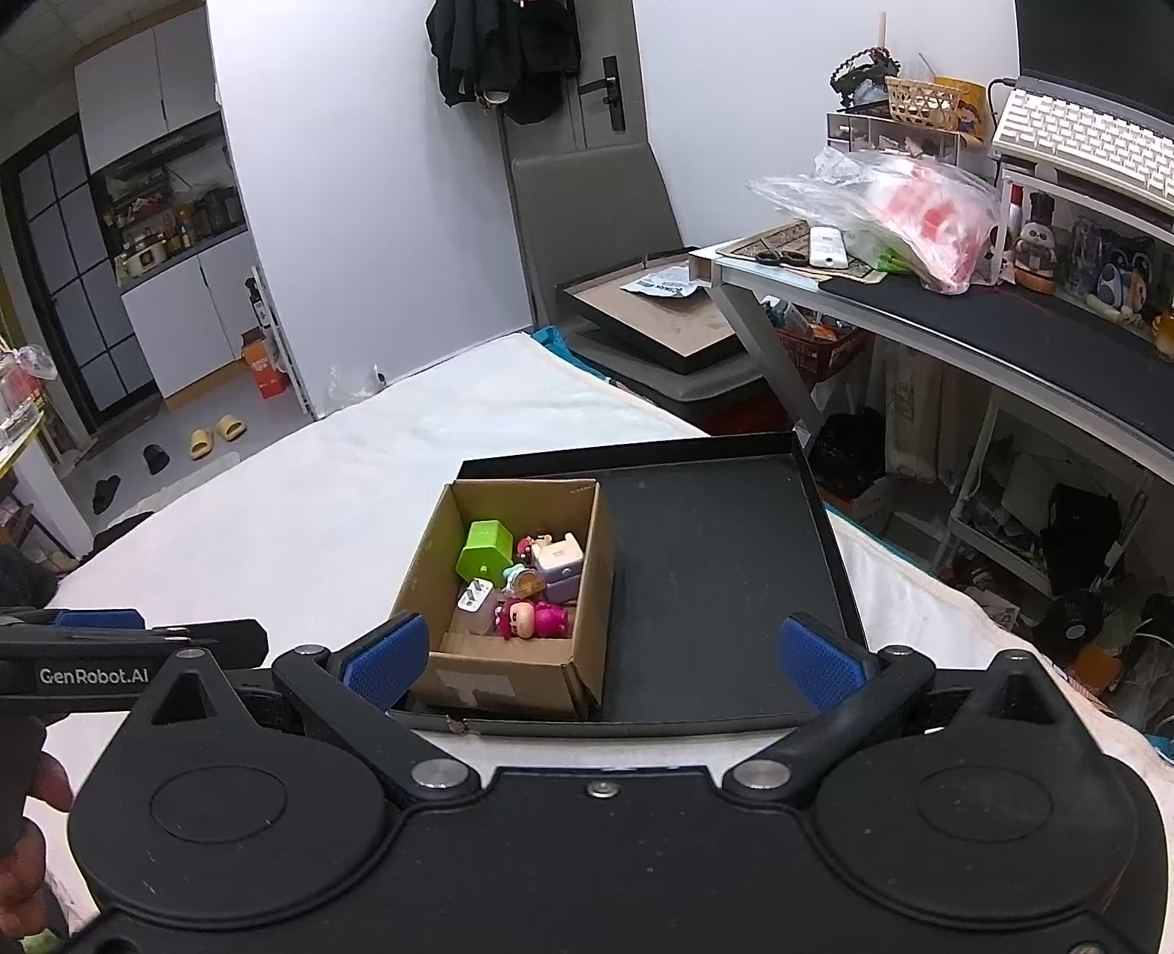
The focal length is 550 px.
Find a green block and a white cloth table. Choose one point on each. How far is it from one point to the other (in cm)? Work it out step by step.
Green block: at (485, 551), depth ≈ 50.0 cm
White cloth table: at (309, 500), depth ≈ 70.2 cm
Offset across the image ≈ 31.3 cm
Depth offset = 70.2 - 50.0 = 20.2 cm
Distance = sqrt(offset across the image^2 + depth offset^2) = sqrt(31.3^2 + 20.2^2) = 37.3 cm
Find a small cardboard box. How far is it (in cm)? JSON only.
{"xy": [514, 676], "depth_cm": 36.9}
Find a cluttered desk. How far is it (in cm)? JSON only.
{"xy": [991, 316], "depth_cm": 42.4}
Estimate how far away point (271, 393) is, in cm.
207.0
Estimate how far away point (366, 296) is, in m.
1.630
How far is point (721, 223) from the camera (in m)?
1.108
